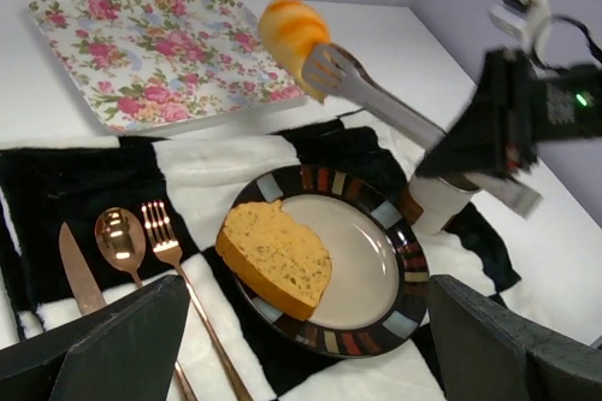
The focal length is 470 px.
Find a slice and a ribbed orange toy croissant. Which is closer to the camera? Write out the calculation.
Slice: pixel (276, 253), depth ~ 42.4 cm
Ribbed orange toy croissant: pixel (291, 27), depth ~ 49.3 cm
Compare the depths: 42.4 < 49.3
Closer: slice
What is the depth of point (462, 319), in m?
0.113
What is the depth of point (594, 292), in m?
0.668
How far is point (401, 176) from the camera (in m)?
0.615
